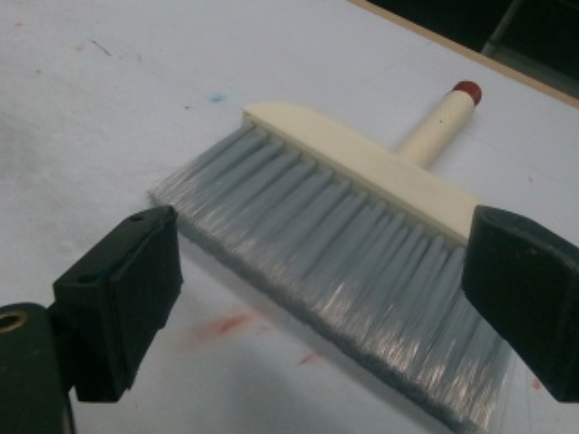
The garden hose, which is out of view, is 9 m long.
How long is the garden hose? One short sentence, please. The garden hose is 9 m long.
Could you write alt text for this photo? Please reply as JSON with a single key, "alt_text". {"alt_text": "A wide brush with grey bristles and a cream handle lying on a stained, pale tabletop, seen between two dark gripper fingers."}
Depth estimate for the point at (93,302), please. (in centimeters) The point at (93,302) sits about 6.5 cm away.
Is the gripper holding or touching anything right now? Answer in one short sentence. The gripper's fingers are open and don't appear to be holding anything.
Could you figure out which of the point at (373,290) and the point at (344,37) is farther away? The point at (344,37) sits farther back.
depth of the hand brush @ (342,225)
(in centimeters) Depth: 16.9 cm.
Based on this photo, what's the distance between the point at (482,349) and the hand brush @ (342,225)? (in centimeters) Looks like 7.1 cm.
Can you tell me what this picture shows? A brush with a cream handle and grey bristles lies on a pale, marked surface, with dark gripper fingers on either side of the view.
